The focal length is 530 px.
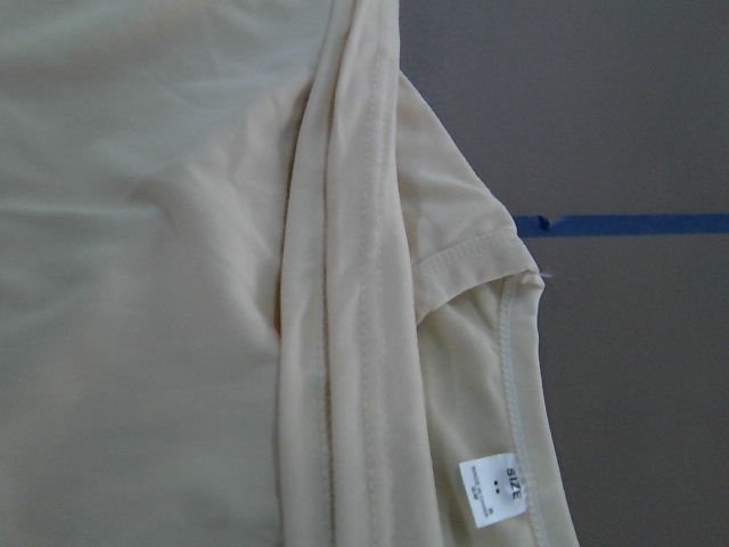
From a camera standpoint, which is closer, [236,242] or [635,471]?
[236,242]

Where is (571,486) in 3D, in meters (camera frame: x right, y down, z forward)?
(0.076, 0.079, 0.194)

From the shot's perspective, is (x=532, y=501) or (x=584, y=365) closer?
(x=532, y=501)

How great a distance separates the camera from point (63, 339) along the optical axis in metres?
0.16

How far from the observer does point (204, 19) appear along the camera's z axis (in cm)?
21.0

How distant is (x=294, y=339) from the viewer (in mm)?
174

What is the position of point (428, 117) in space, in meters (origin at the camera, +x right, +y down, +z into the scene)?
(0.026, -0.064, 0.220)

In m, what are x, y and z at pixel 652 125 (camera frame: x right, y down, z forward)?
(0.141, -0.072, 0.259)

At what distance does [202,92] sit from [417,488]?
0.16 m

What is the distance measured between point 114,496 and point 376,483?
78 millimetres

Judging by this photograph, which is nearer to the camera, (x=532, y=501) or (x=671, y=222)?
(x=532, y=501)

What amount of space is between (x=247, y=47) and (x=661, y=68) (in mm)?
211

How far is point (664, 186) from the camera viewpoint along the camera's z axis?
24.9 centimetres

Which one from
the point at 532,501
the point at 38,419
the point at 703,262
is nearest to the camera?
the point at 38,419

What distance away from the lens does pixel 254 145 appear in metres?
0.19

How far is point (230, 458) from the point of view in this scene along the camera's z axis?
0.528 ft

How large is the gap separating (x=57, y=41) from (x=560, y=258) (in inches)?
8.35

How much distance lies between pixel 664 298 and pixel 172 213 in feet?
0.67

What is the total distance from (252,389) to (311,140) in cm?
9.5

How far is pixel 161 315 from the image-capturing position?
0.17m

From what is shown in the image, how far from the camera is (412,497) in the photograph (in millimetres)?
171

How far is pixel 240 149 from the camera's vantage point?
190 millimetres

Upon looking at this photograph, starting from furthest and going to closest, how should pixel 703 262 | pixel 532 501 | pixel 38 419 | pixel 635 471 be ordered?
pixel 703 262 > pixel 635 471 > pixel 532 501 > pixel 38 419
